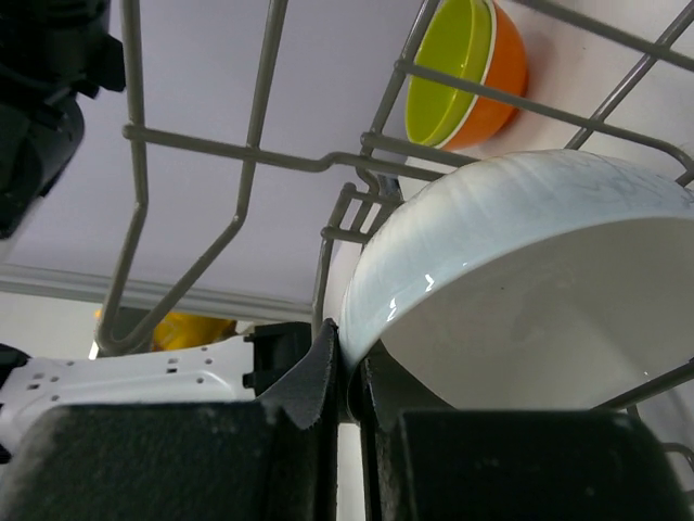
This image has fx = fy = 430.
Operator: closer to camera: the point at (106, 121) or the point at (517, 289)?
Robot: Going with the point at (517, 289).
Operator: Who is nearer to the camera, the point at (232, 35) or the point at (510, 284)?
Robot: Closer: the point at (510, 284)
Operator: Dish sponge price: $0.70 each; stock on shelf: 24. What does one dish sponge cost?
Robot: $0.70
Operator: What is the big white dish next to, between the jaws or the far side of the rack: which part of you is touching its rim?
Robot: Your gripper's jaws
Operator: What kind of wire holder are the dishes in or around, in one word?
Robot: Rack
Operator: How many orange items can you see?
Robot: There is one orange item.
